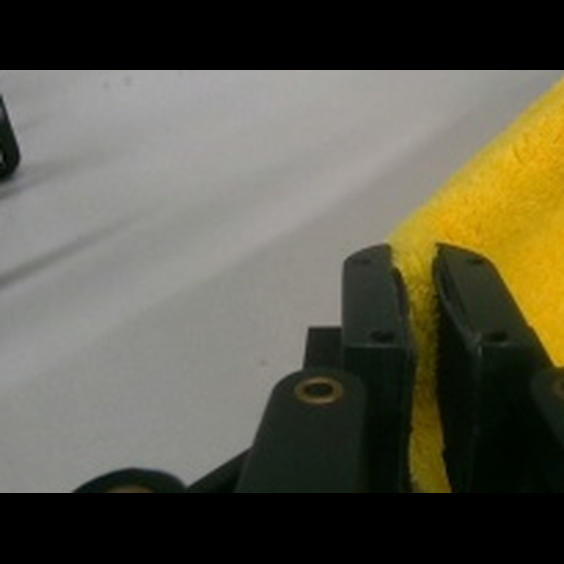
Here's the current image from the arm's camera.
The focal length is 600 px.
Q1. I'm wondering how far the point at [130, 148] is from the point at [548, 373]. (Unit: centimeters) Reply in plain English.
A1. My estimate is 12.9 centimeters.

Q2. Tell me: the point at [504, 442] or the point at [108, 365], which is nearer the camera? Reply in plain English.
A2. The point at [504, 442], by the look of it.

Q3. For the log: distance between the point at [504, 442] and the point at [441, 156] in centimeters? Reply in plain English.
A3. It comes to 12.1 centimeters.

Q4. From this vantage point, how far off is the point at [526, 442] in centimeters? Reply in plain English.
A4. Somewhere near 6.9 centimeters.

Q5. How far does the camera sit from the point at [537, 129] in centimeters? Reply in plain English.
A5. Depth: 13.4 centimeters.

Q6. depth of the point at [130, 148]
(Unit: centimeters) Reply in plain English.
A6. I'd say 16.5 centimeters.

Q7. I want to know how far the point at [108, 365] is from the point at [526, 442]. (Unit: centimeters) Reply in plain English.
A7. 9.2 centimeters

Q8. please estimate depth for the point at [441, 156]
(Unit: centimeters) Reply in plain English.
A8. Roughly 17.7 centimeters.

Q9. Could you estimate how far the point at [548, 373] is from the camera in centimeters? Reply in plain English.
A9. Its depth is about 6.9 centimeters.

